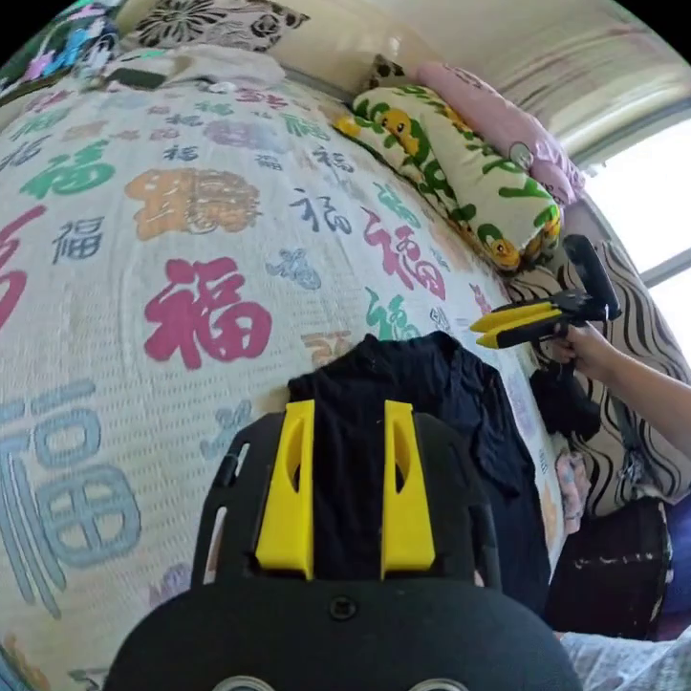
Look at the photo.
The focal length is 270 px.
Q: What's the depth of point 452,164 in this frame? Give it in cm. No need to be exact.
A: 80 centimeters
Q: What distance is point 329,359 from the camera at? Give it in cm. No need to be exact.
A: 31 centimeters
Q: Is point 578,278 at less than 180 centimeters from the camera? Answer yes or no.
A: yes
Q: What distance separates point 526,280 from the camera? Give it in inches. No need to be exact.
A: 38 inches
